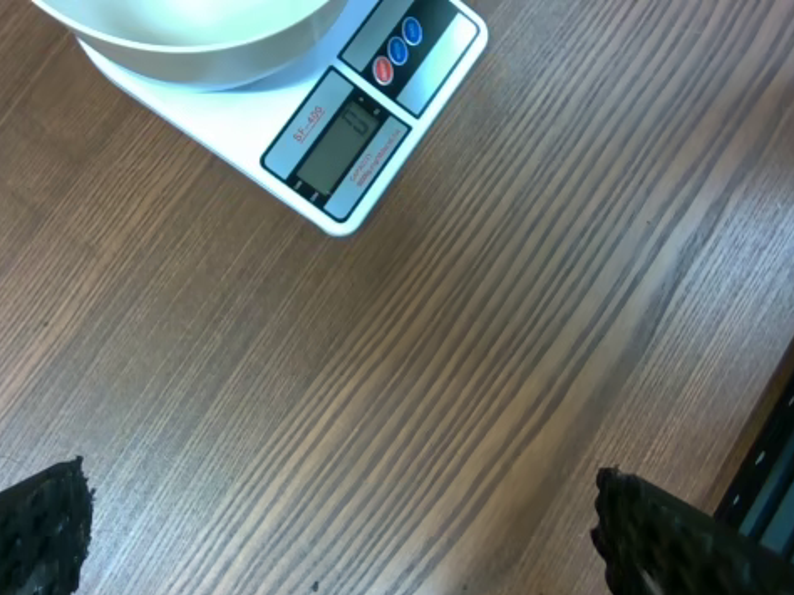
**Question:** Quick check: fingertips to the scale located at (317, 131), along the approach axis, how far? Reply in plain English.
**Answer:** The scale lies ahead of the gripper tips, along the gripper axis, by 227 mm.

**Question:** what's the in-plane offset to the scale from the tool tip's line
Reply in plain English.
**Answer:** To line the gripper up with the scale, it should move 19 mm left and 27 mm up.

